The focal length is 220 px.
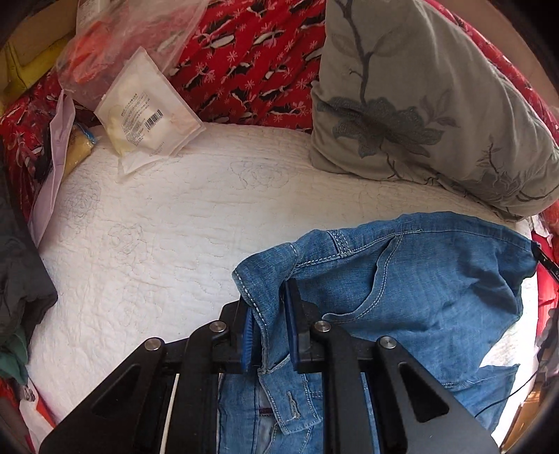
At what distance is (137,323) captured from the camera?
192 mm

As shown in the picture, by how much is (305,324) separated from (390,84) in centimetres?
23.0

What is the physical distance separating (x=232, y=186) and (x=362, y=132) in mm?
186

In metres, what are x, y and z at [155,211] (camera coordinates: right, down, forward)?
(-0.147, -0.023, 0.251)

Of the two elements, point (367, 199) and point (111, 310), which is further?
point (367, 199)

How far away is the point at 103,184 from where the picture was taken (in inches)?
10.49

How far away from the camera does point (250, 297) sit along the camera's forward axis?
0.10 metres

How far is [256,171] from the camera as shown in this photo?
28.3 centimetres

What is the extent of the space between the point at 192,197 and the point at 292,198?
12.7 centimetres

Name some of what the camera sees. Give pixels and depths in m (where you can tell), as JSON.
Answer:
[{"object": "pants", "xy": [402, 290]}, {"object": "pillow", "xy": [419, 105], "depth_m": 0.163}, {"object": "packet", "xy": [147, 112], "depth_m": 0.259}, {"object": "bed", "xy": [175, 227], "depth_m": 0.243}]

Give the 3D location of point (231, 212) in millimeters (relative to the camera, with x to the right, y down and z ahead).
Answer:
(-46, -20, 254)

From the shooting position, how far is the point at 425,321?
161 millimetres

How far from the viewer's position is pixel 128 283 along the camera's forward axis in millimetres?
211

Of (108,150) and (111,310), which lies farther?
(108,150)

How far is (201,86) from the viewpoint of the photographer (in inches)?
11.20

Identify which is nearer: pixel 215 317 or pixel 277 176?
pixel 215 317

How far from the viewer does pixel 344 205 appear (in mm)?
263

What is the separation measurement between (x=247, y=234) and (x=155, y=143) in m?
0.20
